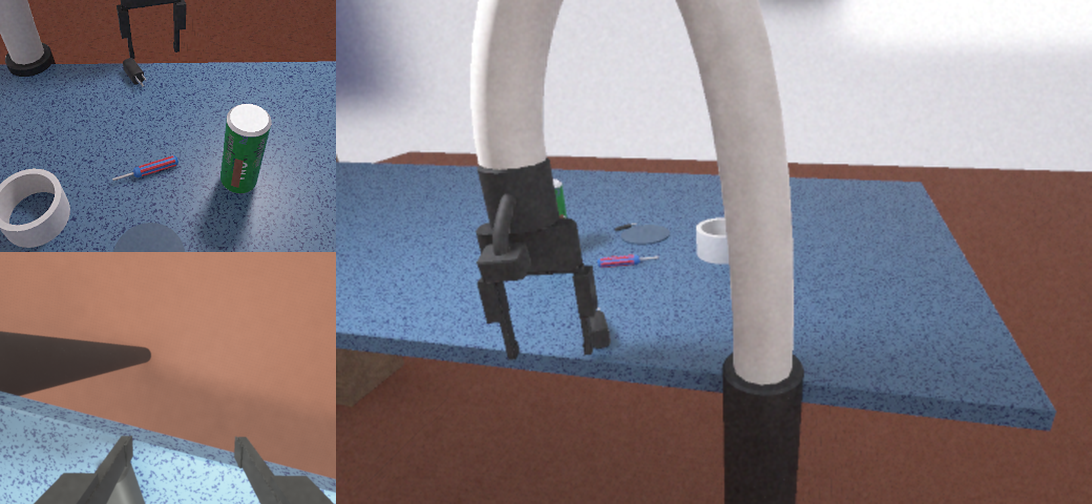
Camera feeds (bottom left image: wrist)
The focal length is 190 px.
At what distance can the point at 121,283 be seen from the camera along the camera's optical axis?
3.522 feet

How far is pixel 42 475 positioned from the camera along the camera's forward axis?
0.587 feet

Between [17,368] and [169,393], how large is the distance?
91.5cm

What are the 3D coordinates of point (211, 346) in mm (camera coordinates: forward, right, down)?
(1069, 251, -177)

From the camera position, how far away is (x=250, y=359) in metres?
1.06

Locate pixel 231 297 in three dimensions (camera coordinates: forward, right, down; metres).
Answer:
(1.025, 0.345, -0.429)

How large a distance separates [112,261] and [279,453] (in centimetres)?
144.8

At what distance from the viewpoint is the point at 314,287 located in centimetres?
97.6

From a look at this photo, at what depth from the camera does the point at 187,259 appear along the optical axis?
3.358 feet

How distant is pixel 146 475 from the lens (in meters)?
0.17

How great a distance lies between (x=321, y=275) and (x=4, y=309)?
173.9cm

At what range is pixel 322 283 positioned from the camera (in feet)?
3.18

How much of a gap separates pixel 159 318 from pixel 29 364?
34.99 inches

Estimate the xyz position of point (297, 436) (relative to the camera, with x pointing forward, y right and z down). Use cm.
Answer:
(108.8, 77.0, 34.6)

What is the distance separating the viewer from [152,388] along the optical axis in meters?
1.14

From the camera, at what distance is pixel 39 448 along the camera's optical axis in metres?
0.17
